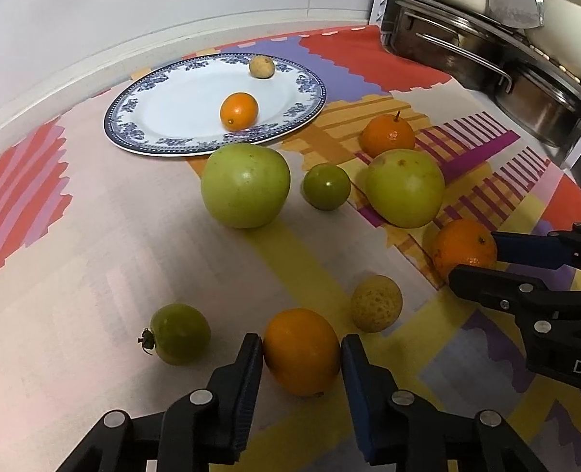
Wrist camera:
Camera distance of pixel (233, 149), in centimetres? It's 15.1 cm away.
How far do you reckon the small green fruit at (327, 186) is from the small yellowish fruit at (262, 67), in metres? roughly 0.199 m
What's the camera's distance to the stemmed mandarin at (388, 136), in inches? Around 8.1 in.
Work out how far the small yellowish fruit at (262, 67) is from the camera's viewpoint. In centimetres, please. 28.6 cm, roughly.
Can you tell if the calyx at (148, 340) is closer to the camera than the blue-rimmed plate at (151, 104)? yes
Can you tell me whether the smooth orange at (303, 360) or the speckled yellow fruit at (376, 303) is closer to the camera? The smooth orange is closer.
